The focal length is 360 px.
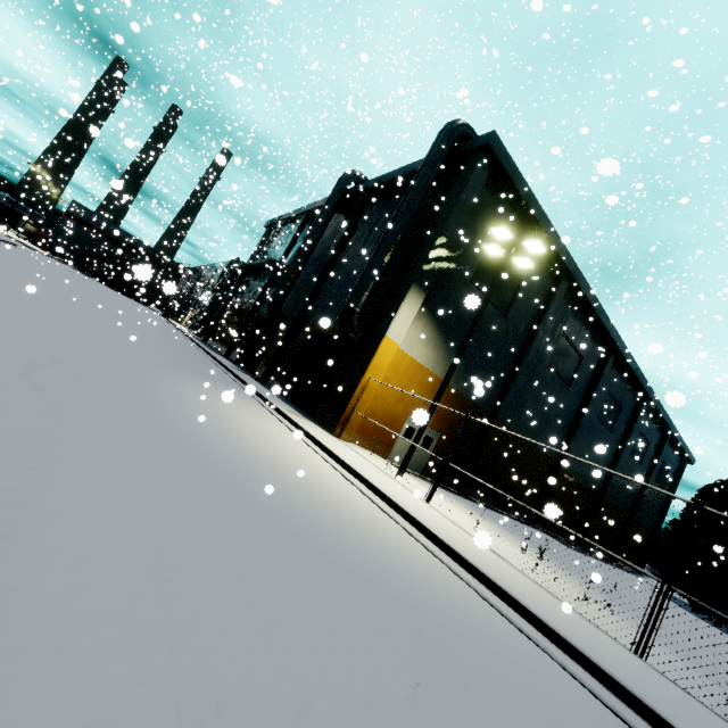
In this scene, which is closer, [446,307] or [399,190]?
[446,307]

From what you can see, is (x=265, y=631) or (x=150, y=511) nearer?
(x=265, y=631)

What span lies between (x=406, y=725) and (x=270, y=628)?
1.18m

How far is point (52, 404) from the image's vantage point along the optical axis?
4797 millimetres

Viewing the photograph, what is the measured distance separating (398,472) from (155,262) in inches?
2945

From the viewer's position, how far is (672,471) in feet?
148

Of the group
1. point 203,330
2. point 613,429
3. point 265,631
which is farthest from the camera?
point 203,330

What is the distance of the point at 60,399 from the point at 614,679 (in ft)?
27.8

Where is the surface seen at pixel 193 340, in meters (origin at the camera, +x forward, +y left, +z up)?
(32.47, 15.17, 2.08)

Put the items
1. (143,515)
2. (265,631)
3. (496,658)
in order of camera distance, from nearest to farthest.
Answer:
1. (265,631)
2. (143,515)
3. (496,658)

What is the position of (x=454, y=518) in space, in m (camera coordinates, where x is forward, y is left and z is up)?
(11.05, -2.74, -4.68)

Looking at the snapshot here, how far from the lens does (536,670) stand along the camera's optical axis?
4527mm

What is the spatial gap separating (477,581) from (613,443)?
3415 cm

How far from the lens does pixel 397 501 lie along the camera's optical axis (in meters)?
8.83

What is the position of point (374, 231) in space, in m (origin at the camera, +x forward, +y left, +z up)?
(22.83, -0.68, 8.31)

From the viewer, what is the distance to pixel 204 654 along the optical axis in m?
2.31

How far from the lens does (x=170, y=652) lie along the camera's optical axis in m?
2.21

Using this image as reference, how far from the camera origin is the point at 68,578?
2.34 m

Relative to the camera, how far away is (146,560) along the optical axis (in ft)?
9.39

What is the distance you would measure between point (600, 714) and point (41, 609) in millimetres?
5803

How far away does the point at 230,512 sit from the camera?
4.41 meters

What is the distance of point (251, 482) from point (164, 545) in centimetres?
264

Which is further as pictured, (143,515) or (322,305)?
(322,305)
